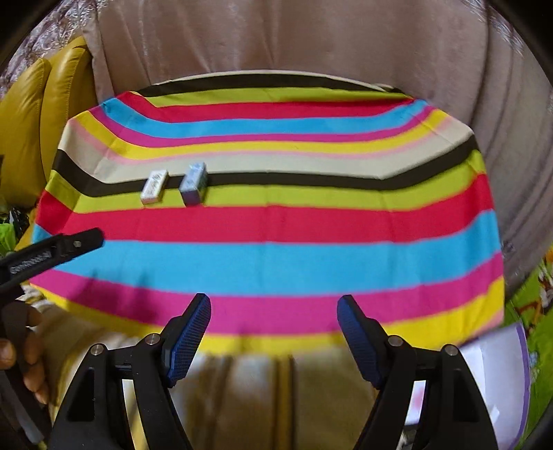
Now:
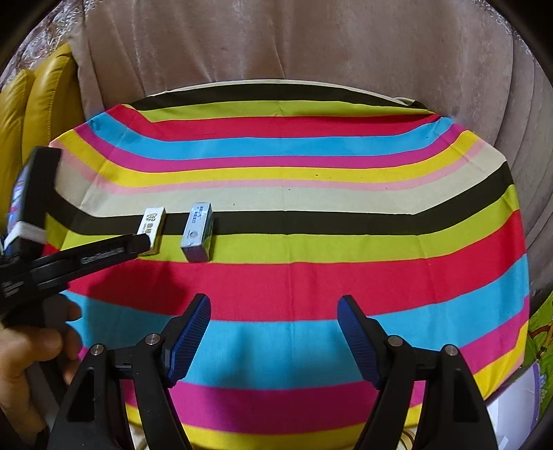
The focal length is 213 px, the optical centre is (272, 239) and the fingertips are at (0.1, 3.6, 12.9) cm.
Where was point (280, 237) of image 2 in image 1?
[260, 188]
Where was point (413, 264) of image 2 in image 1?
[376, 213]
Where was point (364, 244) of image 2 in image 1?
[332, 195]
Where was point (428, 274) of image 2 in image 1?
[390, 222]
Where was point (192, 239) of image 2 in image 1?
[189, 185]
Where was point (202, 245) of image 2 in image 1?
[197, 190]
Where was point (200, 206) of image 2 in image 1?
[197, 163]
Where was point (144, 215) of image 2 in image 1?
[149, 177]
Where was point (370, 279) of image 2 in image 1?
[334, 221]
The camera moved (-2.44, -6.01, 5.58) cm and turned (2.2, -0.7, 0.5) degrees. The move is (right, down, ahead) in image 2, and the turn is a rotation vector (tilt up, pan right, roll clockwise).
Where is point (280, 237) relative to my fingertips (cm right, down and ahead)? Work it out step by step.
Same point in image 1: (260, 188)
Lens distortion: small
With the camera's turn undone = (260, 188) rotated by (-2.2, 0.7, -0.5) degrees = (262, 197)
Parallax in y = 197 − 237 = -40 px
Pixels from centre = 197 − 239 = -42 px
Depth = (focal length × move down − pixels from centre × move ahead) / parallax = (213 × (-6.01) − (-42) × 5.58) / (-40) = (-1280.13 − (-234.36)) / (-40) = -1045.77 / (-40) = 26.1 cm
Right of the camera = (x − centre x) × depth / focal length = (280 − 272) × 26.1 / 213 = 1.0 cm
Down from the camera = (y − centre y) × depth / focal length = (237 − 239) × 26.1 / 213 = -0.2 cm
Offset = (right, down, depth) − fingertips = (1.0, -0.2, 26.1) − (0.1, 3.6, 12.9) = (0.9, -3.8, 13.2) cm
Would the fingertips close on that exact spot? no
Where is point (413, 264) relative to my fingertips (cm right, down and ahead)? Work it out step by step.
Same point in image 1: (376, 213)
Lens distortion: too large to triangulate
Depth ≈ 22.5 cm
Right of the camera ≈ 17.7 cm
Down from the camera ≈ 3.2 cm
Offset = (right, down, depth) − fingertips = (17.7, 3.2, 22.5) − (0.1, 3.6, 12.9) = (17.6, -0.4, 9.6) cm
Would the fingertips close on that exact spot? no
